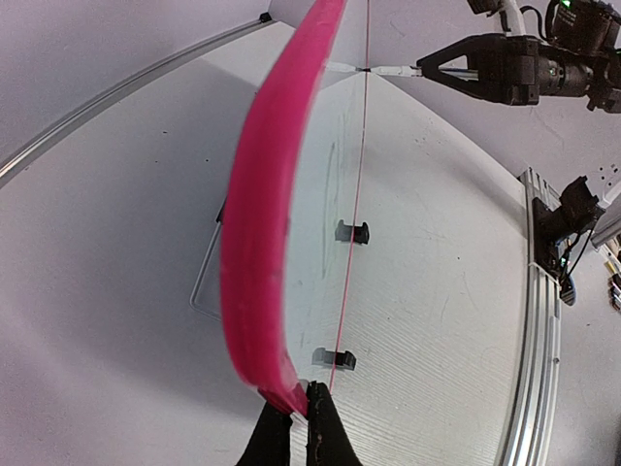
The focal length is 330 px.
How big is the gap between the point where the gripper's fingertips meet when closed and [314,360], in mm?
233

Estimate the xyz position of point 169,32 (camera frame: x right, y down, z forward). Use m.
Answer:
(-0.228, -0.333, 0.468)

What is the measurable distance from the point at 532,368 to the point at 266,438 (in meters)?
0.51

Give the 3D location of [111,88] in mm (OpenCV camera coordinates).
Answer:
(-296, -214, 422)

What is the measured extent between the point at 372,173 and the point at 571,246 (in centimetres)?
45.4

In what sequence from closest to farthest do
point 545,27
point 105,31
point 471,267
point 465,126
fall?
point 545,27, point 105,31, point 471,267, point 465,126

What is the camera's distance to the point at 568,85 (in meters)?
0.24

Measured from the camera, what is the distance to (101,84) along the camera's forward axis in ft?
1.33

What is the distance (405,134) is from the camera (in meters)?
0.57

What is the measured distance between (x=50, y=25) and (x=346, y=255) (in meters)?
0.47

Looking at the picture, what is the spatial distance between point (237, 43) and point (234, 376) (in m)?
0.58

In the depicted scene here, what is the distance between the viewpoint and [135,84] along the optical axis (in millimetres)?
438

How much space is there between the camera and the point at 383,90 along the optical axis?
0.64 meters

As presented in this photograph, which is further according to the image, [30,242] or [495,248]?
[495,248]

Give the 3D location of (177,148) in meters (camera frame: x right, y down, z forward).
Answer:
(-0.161, -0.101, 0.395)

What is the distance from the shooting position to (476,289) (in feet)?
1.43

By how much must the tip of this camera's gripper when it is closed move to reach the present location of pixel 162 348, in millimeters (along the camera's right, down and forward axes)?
(-129, 59, 178)

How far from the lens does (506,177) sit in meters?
0.65

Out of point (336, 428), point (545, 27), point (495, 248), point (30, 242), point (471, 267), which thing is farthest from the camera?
point (495, 248)

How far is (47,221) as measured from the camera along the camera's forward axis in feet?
0.94

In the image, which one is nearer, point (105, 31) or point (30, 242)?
point (30, 242)

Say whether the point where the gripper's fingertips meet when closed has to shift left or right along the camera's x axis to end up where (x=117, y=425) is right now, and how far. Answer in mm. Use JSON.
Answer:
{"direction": "left", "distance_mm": 161}

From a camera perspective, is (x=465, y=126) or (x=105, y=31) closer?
(x=105, y=31)

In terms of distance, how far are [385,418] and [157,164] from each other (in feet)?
1.28

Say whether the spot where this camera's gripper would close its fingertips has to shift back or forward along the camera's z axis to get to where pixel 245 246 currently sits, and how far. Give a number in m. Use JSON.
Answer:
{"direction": "back", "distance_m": 0.046}

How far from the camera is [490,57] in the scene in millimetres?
246

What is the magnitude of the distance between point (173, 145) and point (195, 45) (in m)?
0.29
